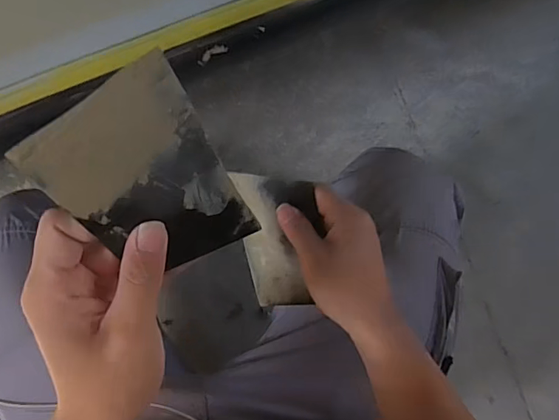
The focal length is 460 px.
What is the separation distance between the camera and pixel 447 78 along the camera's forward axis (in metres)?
0.907

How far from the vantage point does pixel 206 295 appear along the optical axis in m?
0.781

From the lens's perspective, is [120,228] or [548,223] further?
[548,223]

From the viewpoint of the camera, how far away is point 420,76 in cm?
89.9

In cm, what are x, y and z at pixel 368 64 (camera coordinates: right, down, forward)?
(15.8, -26.0, 87.3)

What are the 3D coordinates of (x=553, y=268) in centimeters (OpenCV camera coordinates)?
(47.1, 10.4, 84.3)

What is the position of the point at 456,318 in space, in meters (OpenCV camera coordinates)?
(0.182, 0.113, 0.493)

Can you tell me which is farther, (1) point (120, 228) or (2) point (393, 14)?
(2) point (393, 14)

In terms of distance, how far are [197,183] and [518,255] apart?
2.586ft

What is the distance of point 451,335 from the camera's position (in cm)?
49.4

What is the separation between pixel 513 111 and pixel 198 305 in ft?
2.225

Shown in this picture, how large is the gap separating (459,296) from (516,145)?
0.519m

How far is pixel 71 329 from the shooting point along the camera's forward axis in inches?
8.58

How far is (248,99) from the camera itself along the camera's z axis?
816mm

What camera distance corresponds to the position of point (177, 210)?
240 millimetres

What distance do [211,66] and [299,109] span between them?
6.89 inches

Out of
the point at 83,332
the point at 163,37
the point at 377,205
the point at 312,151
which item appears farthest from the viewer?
the point at 312,151

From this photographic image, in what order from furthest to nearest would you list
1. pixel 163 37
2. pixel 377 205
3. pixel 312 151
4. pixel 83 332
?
1. pixel 312 151
2. pixel 377 205
3. pixel 163 37
4. pixel 83 332

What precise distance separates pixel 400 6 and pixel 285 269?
0.623 m

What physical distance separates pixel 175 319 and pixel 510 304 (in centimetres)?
59.9

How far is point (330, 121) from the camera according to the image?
862 millimetres

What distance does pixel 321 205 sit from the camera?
39.4 cm
